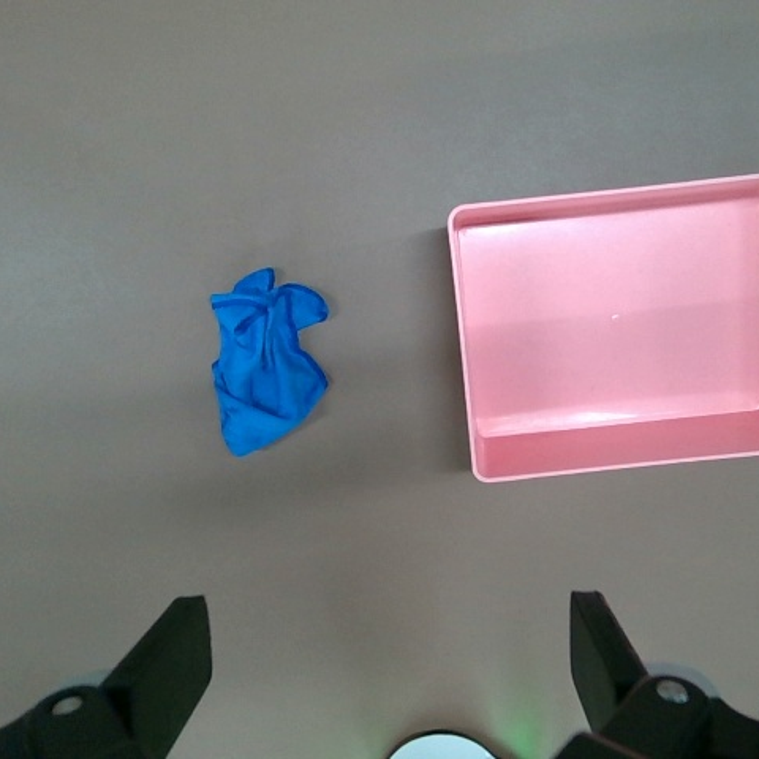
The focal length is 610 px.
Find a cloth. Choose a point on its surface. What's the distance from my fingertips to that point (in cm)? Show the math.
Where the fingertips would meet: at (390, 604), depth ≈ 16.4 cm
Cloth: at (266, 380), depth ≈ 61.0 cm
Forward = object depth − fingertip depth = 61.0 − 16.4 = 44.6 cm
Right of the fingertips ≈ -15.3 cm
Down from the fingertips ≈ -6.1 cm
Total distance = √(forward² + right² + down²) = √(44.6² + (-15.3)² + (-6.1)²) = 47.5 cm
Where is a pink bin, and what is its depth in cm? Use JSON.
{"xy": [645, 324], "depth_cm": 61.1}
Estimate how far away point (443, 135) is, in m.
0.578
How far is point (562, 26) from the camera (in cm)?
55.5
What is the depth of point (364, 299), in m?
0.613
